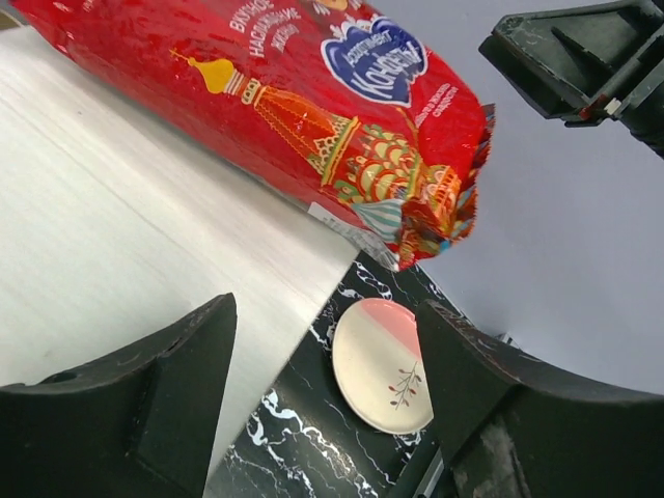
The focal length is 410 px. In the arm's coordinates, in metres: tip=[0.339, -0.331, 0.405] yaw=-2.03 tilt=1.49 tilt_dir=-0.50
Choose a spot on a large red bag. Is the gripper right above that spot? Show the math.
Large red bag: at (316, 95)
Where the gripper would land: (283, 343)
Gap right in the picture ≈ -0.017 m, ignoring height (the point only appears right of the landing spot because of the viewpoint)
Gap up in the picture ≈ 0.094 m
Picture right, in the arm's axes = (cos(yaw), sin(yaw)) = (cos(-2.03), sin(-2.03)) = (-0.443, -0.896)
Picture up, in the arm's axes = (-sin(yaw), cos(yaw)) = (0.896, -0.443)
Move = gap right × picture right + gap up × picture up = -0.017 × (-0.443, -0.896) + 0.094 × (0.896, -0.443) = (0.092, -0.026) m
Target = tip + move = (0.339, -0.331) + (0.092, -0.026) = (0.431, -0.357) m
Length of the move = √(0.092² + (-0.026)²) = 0.096 m
Lined up (within 0.02 m)? 0.096 ≥ 0.02, so no
